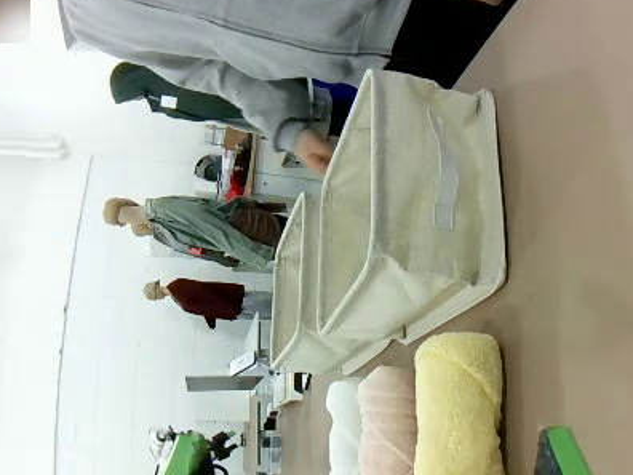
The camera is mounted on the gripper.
> By what amount is pixel (34, 368) deeper than pixel (302, 450)?
Pixel (34, 368) is farther by 278.9 centimeters.
> Pixel (339, 448) or pixel (421, 288), which one's closer?
It looks like pixel (421, 288) is nearer.
> Please estimate how far pixel (421, 288) lies from pixel (302, 450).
Straight line: 190.4 centimeters.
